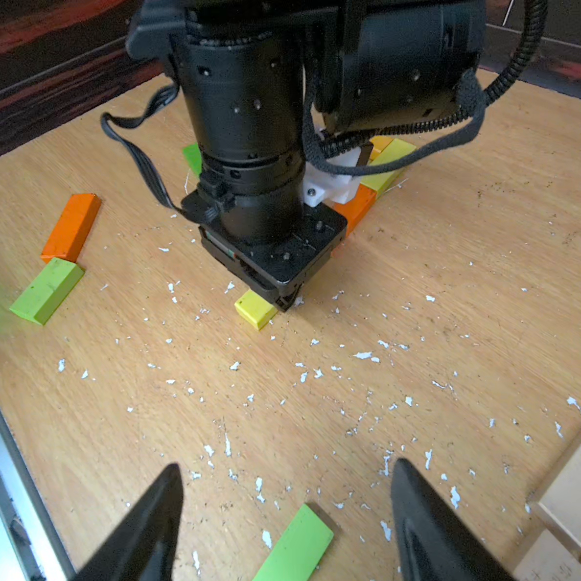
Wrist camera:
breadth of the green block at 43,296 - 3.5 centimetres
